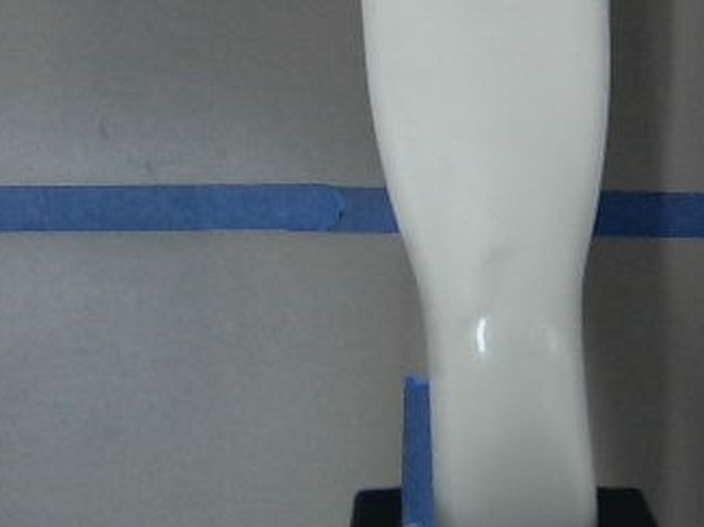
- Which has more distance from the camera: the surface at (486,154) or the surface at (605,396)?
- The surface at (605,396) is more distant.
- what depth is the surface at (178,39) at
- 8.4 in.
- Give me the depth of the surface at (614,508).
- Maybe 5.9 in.
